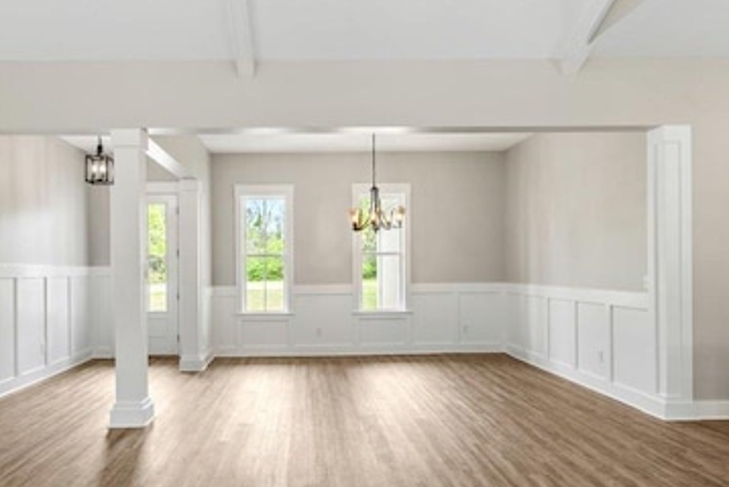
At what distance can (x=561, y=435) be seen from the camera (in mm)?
4898

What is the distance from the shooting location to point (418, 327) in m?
9.68

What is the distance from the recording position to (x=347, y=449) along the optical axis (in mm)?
4424

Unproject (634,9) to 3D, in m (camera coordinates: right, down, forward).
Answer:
(1.83, -1.60, 4.63)

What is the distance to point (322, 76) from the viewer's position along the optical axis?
17.3ft

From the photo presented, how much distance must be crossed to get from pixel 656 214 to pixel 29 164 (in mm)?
6452

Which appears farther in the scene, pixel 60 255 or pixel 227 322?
pixel 227 322

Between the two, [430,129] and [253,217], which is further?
[253,217]

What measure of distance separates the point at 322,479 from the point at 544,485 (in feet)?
4.23

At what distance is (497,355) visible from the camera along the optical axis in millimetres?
9394

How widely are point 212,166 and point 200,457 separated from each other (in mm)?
5994

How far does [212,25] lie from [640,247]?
419 cm

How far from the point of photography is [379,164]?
32.0 ft

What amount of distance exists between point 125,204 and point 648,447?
432 centimetres

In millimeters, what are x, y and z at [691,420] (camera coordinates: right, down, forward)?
(2624, 1443, 5335)

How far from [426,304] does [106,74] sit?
19.6 feet

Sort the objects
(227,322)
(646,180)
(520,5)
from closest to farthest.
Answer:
(520,5)
(646,180)
(227,322)

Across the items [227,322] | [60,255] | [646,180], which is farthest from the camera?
[227,322]

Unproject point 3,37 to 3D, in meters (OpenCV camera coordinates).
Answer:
(-2.82, -1.60, 4.81)

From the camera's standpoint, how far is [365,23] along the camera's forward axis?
498cm

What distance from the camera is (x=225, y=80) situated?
5214 millimetres

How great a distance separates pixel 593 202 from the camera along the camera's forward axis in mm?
6977

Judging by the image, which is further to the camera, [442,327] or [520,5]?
[442,327]
